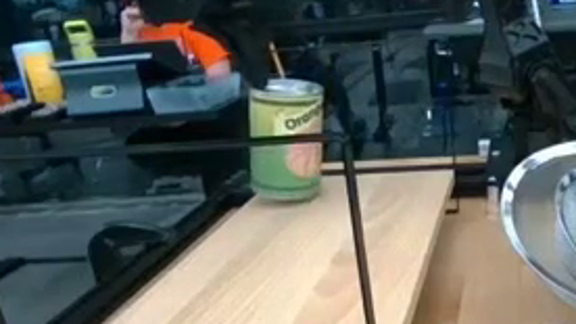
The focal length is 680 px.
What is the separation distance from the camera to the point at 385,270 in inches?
18.68

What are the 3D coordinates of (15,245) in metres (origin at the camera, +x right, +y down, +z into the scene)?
(-1.302, 0.424, 3.630)

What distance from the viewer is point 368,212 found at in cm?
60.0

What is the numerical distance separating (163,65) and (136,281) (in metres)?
1.52

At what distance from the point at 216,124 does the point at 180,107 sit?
3.99 inches

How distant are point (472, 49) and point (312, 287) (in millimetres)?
765

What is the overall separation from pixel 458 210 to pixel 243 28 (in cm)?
28.5

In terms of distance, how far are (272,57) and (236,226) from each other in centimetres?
15.7

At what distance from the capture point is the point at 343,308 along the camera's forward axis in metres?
0.43

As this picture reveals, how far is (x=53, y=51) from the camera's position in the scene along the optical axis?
2439mm

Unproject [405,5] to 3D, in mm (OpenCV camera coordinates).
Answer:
(616, -805, 3538)

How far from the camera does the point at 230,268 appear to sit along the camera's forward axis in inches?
20.66

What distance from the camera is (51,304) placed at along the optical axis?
2834mm

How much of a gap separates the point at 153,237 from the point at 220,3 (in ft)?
0.76

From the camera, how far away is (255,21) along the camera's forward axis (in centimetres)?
60.2

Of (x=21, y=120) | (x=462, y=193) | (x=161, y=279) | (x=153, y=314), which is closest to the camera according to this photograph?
(x=153, y=314)

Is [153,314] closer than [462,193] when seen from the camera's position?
Yes

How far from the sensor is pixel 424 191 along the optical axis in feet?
2.07

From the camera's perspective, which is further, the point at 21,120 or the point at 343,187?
the point at 21,120

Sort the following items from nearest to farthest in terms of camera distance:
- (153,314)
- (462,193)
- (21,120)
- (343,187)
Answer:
1. (153,314)
2. (343,187)
3. (462,193)
4. (21,120)

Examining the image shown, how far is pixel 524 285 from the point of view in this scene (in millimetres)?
510

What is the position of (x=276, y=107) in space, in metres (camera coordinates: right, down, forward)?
(-0.007, -0.047, 0.620)
